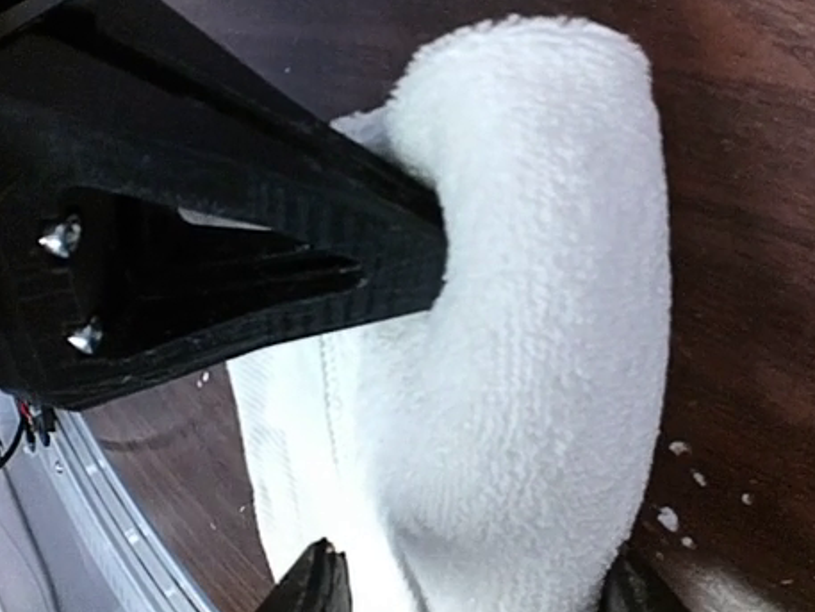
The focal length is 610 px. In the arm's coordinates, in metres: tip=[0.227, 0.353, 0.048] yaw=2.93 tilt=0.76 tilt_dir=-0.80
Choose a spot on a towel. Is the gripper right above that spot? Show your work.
Towel: pixel (468, 441)
Where the gripper would land: (468, 570)
Gap right in the picture ≈ 0.001 m
Gap up in the picture ≈ 0.024 m
Picture right, in the arm's axes = (cos(yaw), sin(yaw)) = (cos(2.93), sin(2.93)) = (-0.978, 0.210)
Picture up, in the arm's axes = (-sin(yaw), cos(yaw)) = (-0.210, -0.978)
Move = gap right × picture right + gap up × picture up = 0.001 × (-0.978, 0.210) + 0.024 × (-0.210, -0.978) = (-0.006, -0.023) m
Target = tip + move = (0.227, 0.353) + (-0.006, -0.023) = (0.221, 0.330) m
Length of the move = √((-0.006)² + (-0.023)²) = 0.024 m
Lined up (within 0.02 m)? 0.024 ≥ 0.02, so no
